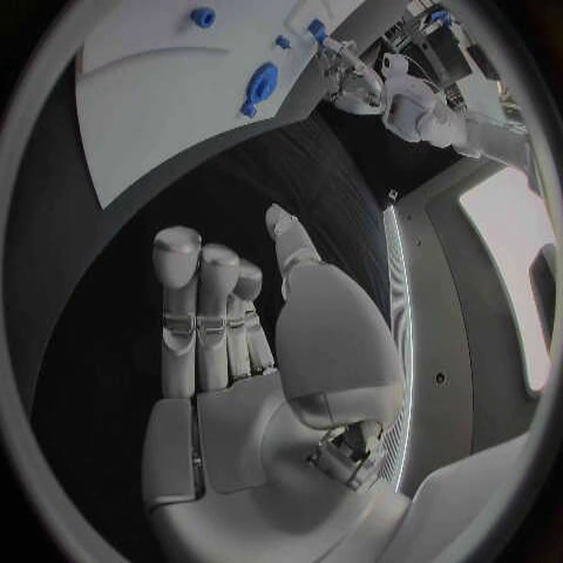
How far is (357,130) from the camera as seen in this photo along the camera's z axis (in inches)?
85.00

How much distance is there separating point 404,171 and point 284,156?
2742 mm

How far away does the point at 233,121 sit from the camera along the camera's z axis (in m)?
0.206

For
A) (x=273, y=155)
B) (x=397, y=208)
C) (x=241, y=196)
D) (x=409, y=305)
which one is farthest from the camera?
(x=397, y=208)

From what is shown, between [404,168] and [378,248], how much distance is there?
5.907 feet

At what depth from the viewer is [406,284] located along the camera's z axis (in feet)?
4.915

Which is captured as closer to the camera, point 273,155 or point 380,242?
point 273,155

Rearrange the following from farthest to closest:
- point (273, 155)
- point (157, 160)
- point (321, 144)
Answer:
point (321, 144)
point (273, 155)
point (157, 160)

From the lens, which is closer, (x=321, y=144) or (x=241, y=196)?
(x=241, y=196)

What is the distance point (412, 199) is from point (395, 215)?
1.403ft

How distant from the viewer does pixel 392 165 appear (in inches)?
86.58

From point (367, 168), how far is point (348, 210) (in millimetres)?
1766

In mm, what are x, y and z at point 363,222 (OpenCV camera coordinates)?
(1017, -558, 1652)

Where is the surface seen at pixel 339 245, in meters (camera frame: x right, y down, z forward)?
(0.477, -0.217, 1.131)

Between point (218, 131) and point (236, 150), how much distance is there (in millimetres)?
733

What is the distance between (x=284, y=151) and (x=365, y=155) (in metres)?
2.289

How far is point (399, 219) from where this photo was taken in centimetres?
217.4

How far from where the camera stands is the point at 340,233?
120.0 centimetres

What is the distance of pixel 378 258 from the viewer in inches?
64.28

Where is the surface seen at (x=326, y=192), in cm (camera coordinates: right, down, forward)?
(44.5, -63.0, 128.3)

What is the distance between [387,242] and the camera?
2137mm

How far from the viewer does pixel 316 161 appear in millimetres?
1379

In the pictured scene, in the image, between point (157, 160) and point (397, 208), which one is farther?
point (397, 208)
